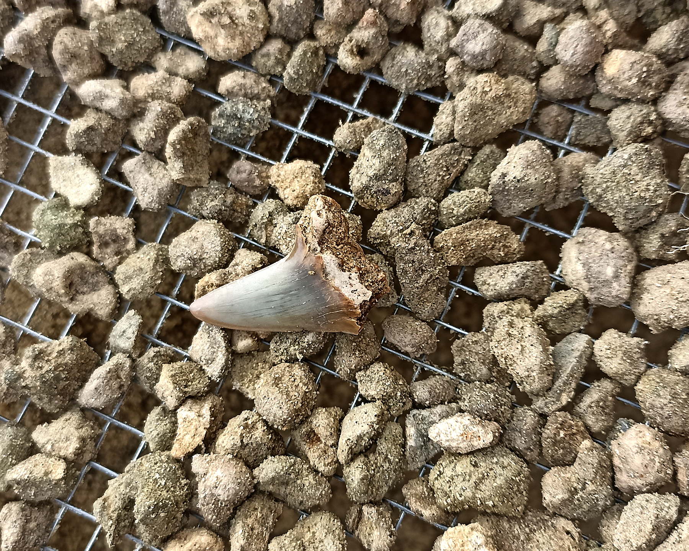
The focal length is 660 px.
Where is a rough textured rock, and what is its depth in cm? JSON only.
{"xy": [482, 481], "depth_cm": 10.4}
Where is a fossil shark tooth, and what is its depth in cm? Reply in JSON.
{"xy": [302, 283], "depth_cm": 10.4}
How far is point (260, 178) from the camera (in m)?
0.113
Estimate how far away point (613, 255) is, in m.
0.104
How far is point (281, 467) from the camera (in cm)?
10.6
